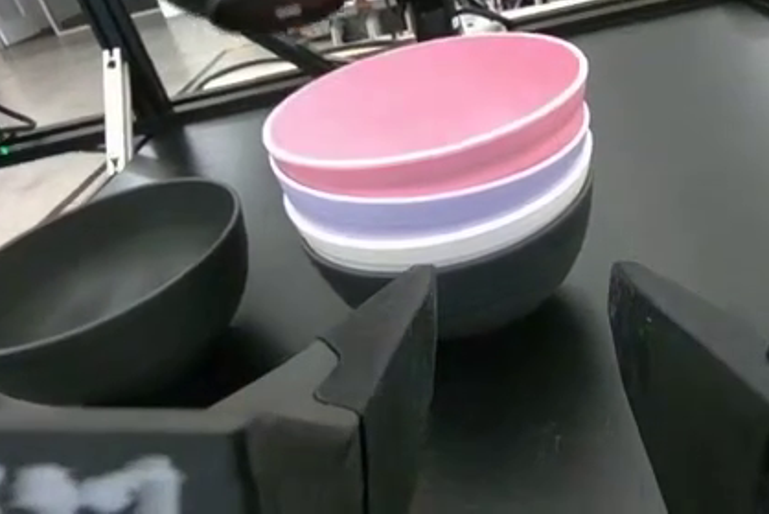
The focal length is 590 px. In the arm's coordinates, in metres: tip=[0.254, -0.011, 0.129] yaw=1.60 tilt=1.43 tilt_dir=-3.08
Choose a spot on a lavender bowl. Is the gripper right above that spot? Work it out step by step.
Lavender bowl: pixel (481, 192)
Spot straight below the gripper: below the picture
Gap right in the picture ≈ -0.014 m
Gap up in the picture ≈ 0.111 m
Picture right, in the arm's axes = (cos(yaw), sin(yaw)) = (cos(1.60), sin(1.60)) = (-0.029, 1.000)
Picture up, in the arm's axes = (-sin(yaw), cos(yaw)) = (-1.000, -0.029)
Move = gap right * picture right + gap up * picture up = -0.014 * (-0.029, 1.000) + 0.111 * (-1.000, -0.029) = (-0.111, -0.017) m
Goal = tip + move = (0.254, -0.011) + (-0.111, -0.017) = (0.143, -0.028) m
Distance to move = sqrt((-0.111)^2 + (-0.017)^2) = 0.112 m
Lined up (within 0.02 m)? 0.112 >= 0.02, so no
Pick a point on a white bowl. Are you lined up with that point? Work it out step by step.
White bowl: pixel (427, 242)
Spot straight below the gripper: below the picture
Gap right in the picture ≈ -0.039 m
Gap up in the picture ≈ 0.110 m
Picture right, in the arm's axes = (cos(yaw), sin(yaw)) = (cos(1.60), sin(1.60)) = (-0.029, 1.000)
Picture up, in the arm's axes = (-sin(yaw), cos(yaw)) = (-1.000, -0.029)
Move = gap right * picture right + gap up * picture up = -0.039 * (-0.029, 1.000) + 0.110 * (-1.000, -0.029) = (-0.109, -0.042) m
Goal = tip + move = (0.254, -0.011) + (-0.109, -0.042) = (0.145, -0.053) m
Distance to move = sqrt((-0.109)^2 + (-0.042)^2) = 0.117 m
Lined up (within 0.02 m)? 0.117 >= 0.02, so no
